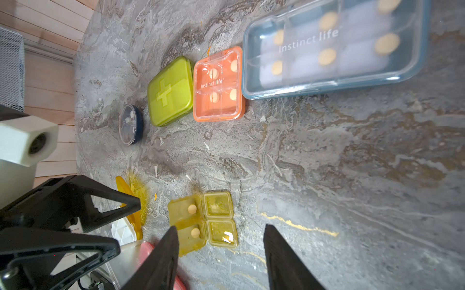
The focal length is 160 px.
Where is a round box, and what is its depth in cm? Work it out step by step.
Pixel: (131, 124)
Edges: (131, 104), (131, 144)
Apparent size = 144 - 104 = 40 px
Physical size ≈ 7.1 cm
Distance = focal length * physical size / apparent size = 160 * 7.1 / 40 = 28.4 cm
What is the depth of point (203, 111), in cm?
19.5
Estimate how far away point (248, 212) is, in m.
0.175
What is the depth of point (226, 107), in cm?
17.5
